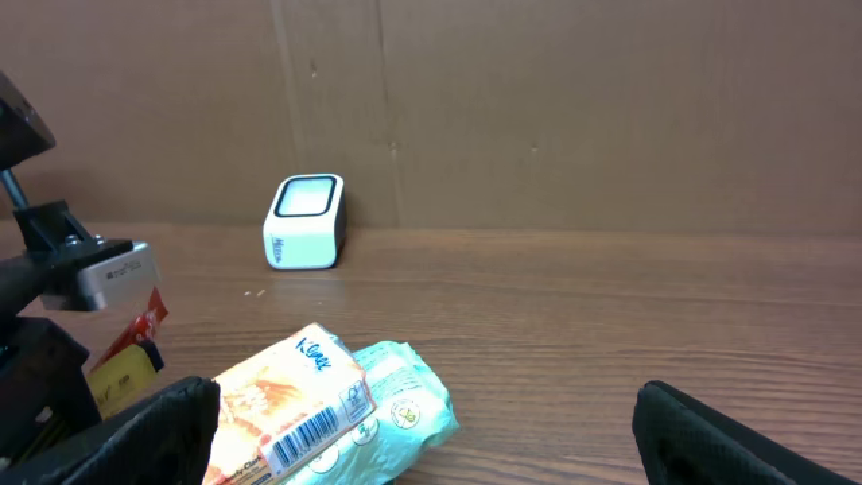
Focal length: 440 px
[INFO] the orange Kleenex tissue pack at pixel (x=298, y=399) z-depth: 7.0 inches.
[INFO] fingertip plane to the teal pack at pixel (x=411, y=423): 2.6 inches.
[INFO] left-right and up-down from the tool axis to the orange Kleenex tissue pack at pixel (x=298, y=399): Left: 2.1 inches, then down: 2.4 inches.
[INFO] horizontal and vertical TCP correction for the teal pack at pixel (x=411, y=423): Left: 0.3 inches, then down: 3.1 inches.
